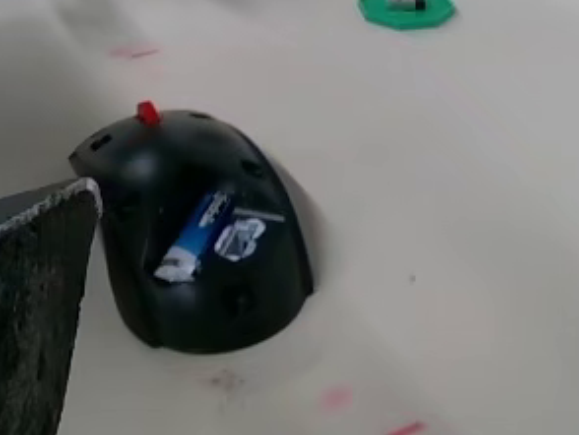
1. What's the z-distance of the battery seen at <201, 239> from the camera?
Estimated at 221 millimetres.
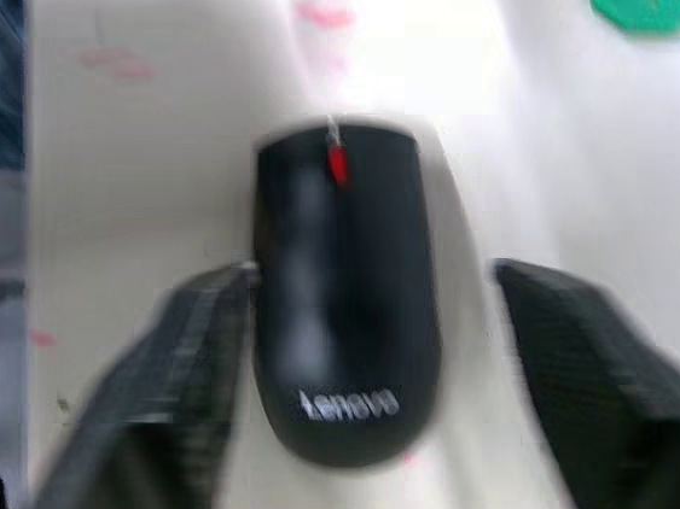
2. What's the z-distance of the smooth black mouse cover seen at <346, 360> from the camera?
Estimated at 135 millimetres.
